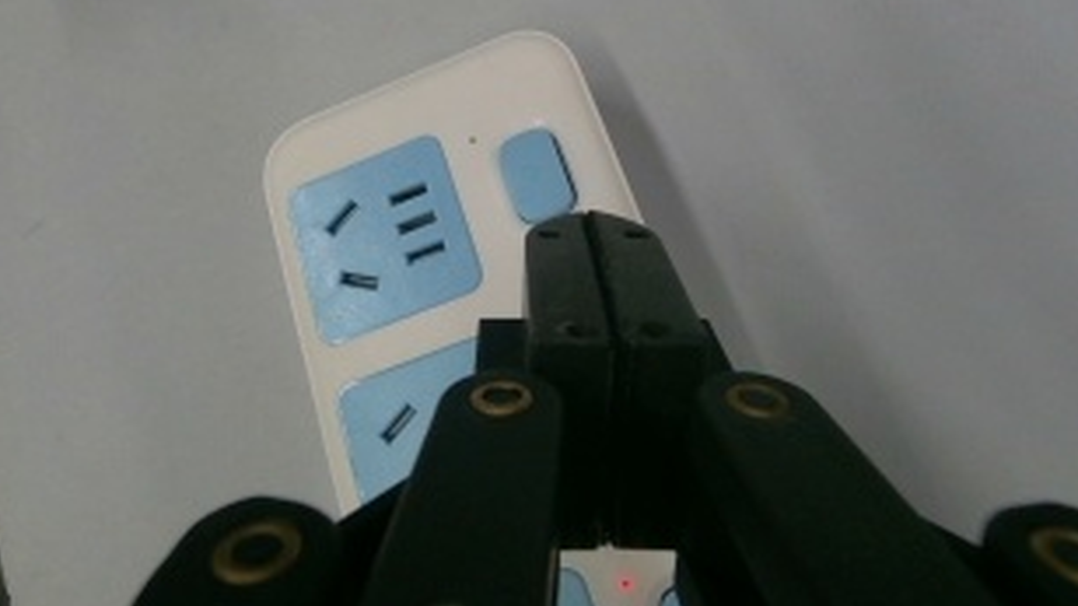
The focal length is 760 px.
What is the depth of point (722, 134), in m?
0.170
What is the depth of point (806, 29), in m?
0.172
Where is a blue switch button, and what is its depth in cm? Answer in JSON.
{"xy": [537, 173], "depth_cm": 14.6}
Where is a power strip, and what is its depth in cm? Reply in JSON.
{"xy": [418, 173], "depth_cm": 15.2}
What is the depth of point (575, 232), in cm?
9.5
